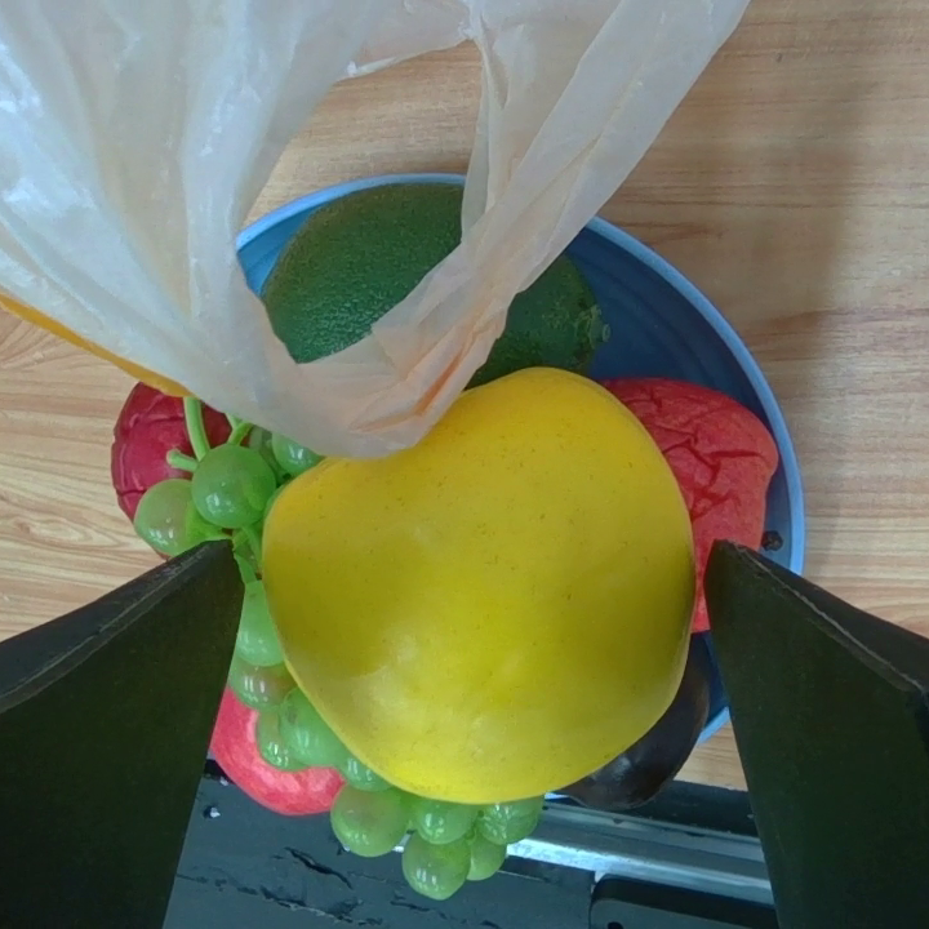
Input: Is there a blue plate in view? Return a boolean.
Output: True
